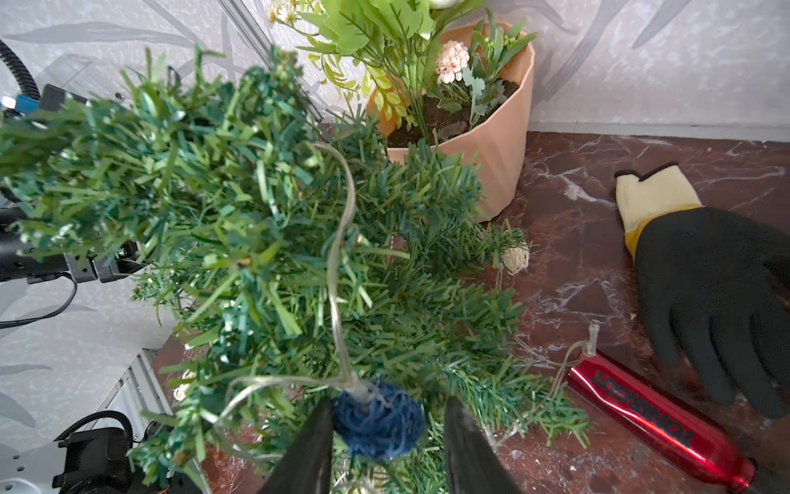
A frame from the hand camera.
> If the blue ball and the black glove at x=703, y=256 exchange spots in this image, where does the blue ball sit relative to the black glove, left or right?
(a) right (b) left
a
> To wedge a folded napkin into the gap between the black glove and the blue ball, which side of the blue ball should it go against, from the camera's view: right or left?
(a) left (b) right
b
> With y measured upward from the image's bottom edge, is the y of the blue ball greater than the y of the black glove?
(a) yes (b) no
b
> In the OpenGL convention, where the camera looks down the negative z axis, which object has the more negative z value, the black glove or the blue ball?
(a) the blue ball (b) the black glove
b
